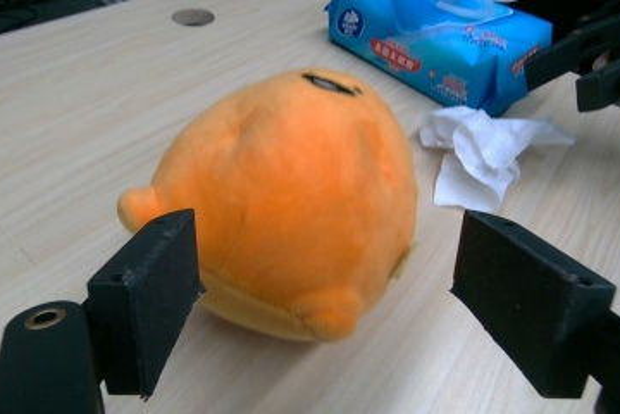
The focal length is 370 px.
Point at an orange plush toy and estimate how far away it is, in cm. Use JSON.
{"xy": [283, 199], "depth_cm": 13.5}
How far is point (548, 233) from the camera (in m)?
0.266
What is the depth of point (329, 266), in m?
0.138
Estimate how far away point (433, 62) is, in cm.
34.0
